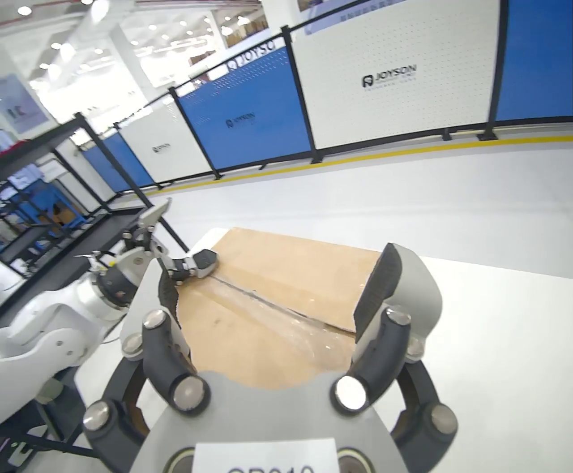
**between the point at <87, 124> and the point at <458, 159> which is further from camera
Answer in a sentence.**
I'd go with the point at <458, 159>.

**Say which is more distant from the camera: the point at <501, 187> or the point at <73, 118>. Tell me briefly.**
Looks like the point at <501, 187>.

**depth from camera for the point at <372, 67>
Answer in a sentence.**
I'd say 1.65 metres.

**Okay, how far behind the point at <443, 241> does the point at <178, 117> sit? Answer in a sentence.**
It's 1.20 metres farther away.

